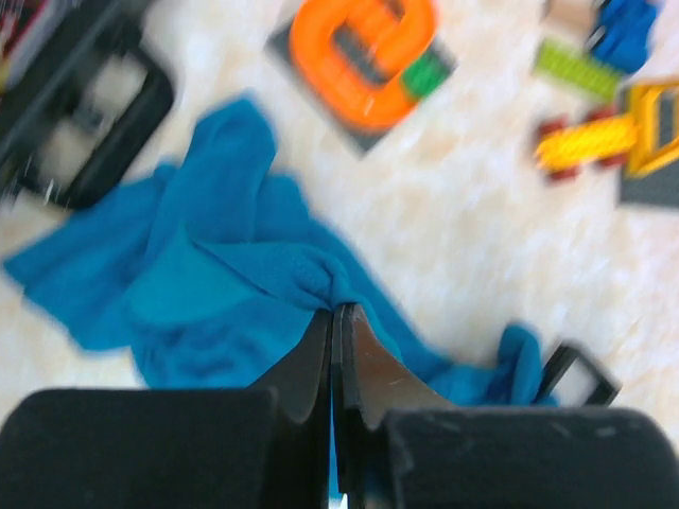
So how far away from us is the spot at 437,159 in this picture, in mm? Digits only.
Answer:
433
Estimate the camera's range to the spot at 344,172. Measure in mm. Digits only.
Answer:
409
How far from the camera would you say the spot at 515,52 is, in mm? Digits only.
Answer:
460
Work out how far the spot at 452,314 is from the camera's viewpoint. Measure in mm. Digits only.
Answer:
431
In this picture, how far from the camera is the spot at 510,296, in mm? Digits only.
Answer:
448
Report the depth value at the spot at 516,235. Measure in mm. Digits only.
Answer:
452
Tell me how far into the scene the spot at 327,178 sits, measured from the camera. Measure in mm. Digits only.
Answer:
405
